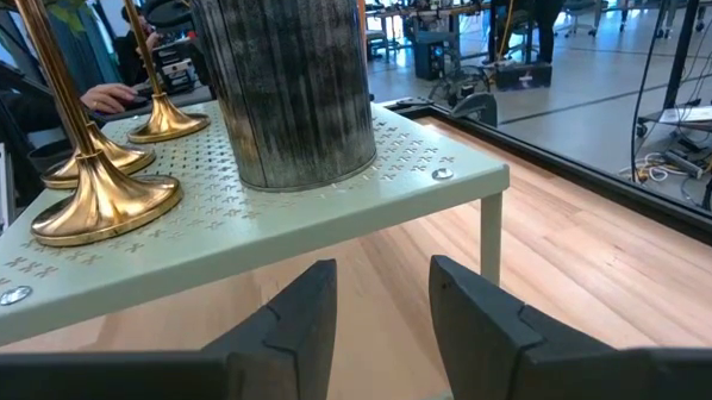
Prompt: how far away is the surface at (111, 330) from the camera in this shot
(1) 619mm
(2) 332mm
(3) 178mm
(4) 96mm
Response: (2)

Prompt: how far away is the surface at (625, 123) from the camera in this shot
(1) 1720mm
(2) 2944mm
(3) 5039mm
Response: (2)

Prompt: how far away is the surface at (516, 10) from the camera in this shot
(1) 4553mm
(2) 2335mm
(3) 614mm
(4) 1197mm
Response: (1)

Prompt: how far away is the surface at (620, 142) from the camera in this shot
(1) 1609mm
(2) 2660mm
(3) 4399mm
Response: (2)

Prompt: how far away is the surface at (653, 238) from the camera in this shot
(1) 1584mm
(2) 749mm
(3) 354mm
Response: (3)

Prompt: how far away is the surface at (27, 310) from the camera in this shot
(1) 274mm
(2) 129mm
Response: (2)

